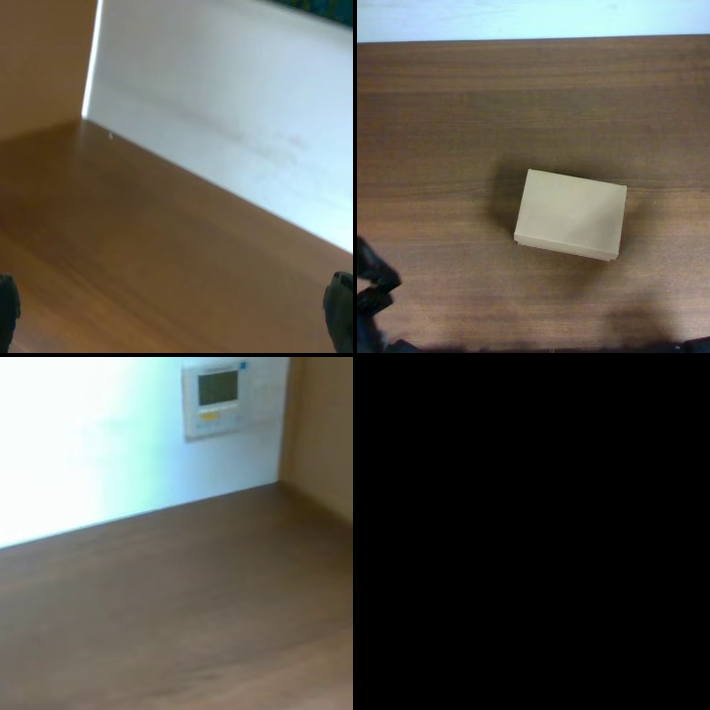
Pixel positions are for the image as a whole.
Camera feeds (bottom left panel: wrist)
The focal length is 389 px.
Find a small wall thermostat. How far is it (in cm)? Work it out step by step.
Pixel: (215, 396)
Opposite edges: (214, 363), (218, 432)
Span in the image = sqrt((218 - 214)**2 + (432 - 363)**2) = 69 px
Physical span ~ 12.4 cm
Depth = focal length * physical span / span in the image = 389 * 12.4 / 69 = 69.9 cm
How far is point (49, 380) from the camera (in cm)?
60.8
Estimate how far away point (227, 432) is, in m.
0.77
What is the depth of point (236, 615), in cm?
53.4
